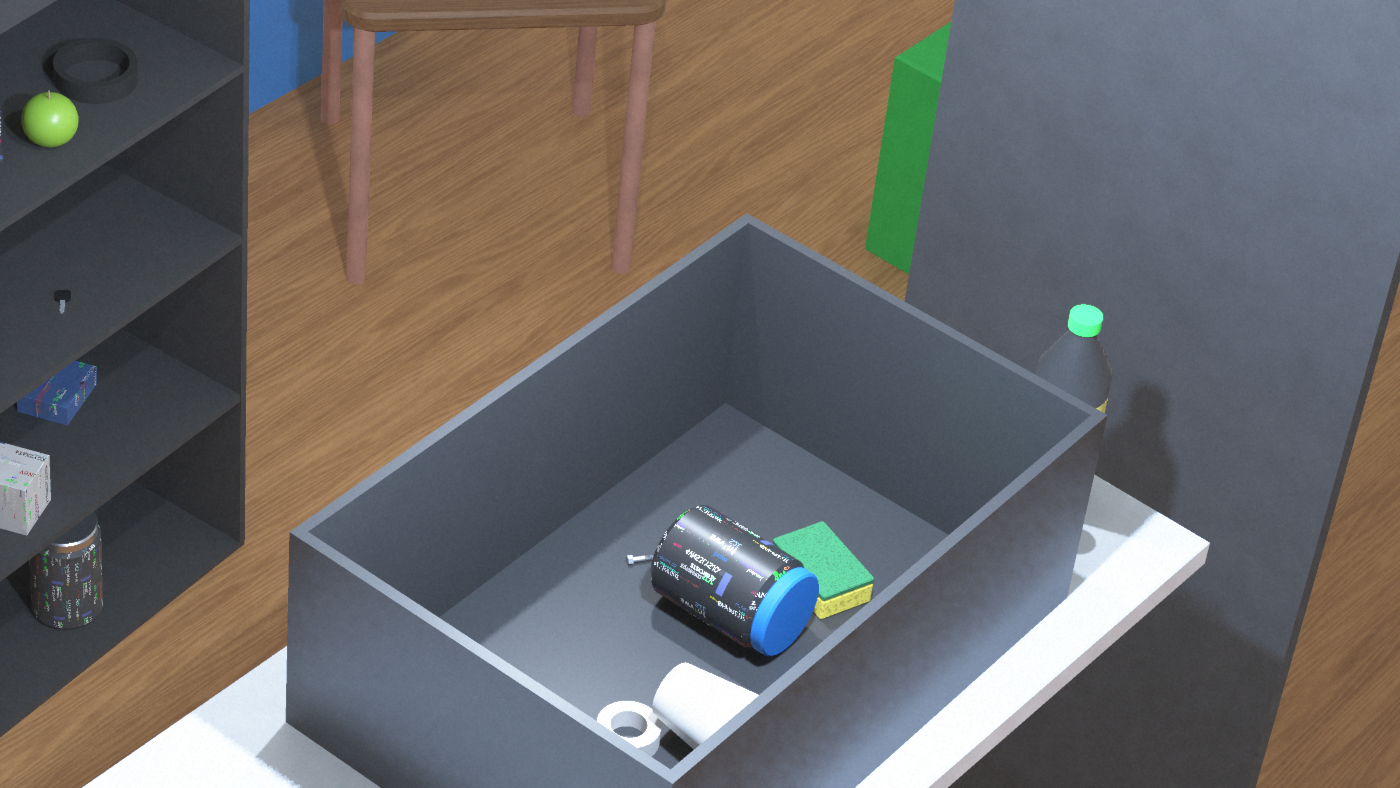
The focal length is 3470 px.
1. How far does the jar at 734,580 extend at its longest?
It's about 0.15 m long.
2. What is the distance between the camera and the jar at 734,580?
Looks like 3.01 m.
3. What width must the gripper clear to close on the jar at 734,580?
Maybe 0.09 m.
